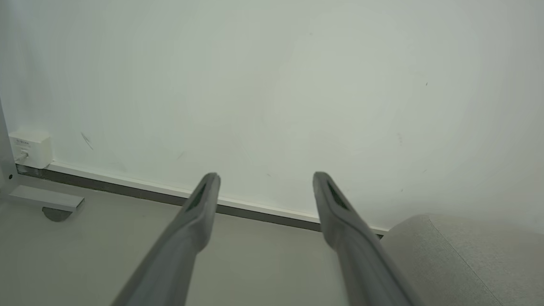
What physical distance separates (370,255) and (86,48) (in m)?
0.73

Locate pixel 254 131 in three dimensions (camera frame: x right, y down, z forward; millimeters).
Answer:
(-52, -64, 684)

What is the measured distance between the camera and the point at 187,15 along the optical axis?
532 mm

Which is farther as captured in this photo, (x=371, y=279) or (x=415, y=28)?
(x=415, y=28)

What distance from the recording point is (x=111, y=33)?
1.736 ft

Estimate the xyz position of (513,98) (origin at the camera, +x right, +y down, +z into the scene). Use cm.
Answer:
(73.7, -16.6, 70.4)

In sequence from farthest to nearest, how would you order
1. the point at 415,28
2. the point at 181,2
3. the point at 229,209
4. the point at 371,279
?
the point at 229,209 > the point at 415,28 > the point at 181,2 > the point at 371,279

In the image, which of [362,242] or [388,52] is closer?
[362,242]

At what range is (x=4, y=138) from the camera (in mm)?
482

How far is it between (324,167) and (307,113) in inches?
7.93

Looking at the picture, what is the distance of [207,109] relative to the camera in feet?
2.09

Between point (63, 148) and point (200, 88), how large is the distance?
0.47 metres

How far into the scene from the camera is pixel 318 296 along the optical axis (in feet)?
2.19

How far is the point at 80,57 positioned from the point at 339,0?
0.65 metres

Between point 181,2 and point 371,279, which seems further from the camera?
point 181,2

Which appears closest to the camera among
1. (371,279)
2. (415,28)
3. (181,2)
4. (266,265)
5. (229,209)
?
(371,279)

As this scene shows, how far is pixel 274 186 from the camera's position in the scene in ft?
2.58

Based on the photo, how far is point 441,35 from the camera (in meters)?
0.60

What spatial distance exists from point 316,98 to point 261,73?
166 millimetres

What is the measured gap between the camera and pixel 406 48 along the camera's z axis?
0.61 metres

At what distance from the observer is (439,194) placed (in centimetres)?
87.2

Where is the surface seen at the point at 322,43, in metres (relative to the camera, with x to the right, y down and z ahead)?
(0.125, -0.275, 0.588)

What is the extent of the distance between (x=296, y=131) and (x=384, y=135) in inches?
10.93
